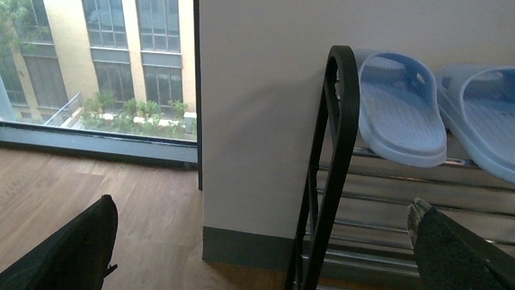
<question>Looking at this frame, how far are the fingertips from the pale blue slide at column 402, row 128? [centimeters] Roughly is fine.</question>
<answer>31 centimeters</answer>
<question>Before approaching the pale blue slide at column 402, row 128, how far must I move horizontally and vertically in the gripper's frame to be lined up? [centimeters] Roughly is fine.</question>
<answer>right: 17 centimeters and down: 11 centimeters</answer>
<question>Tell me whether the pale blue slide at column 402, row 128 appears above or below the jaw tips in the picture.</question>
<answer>above</answer>
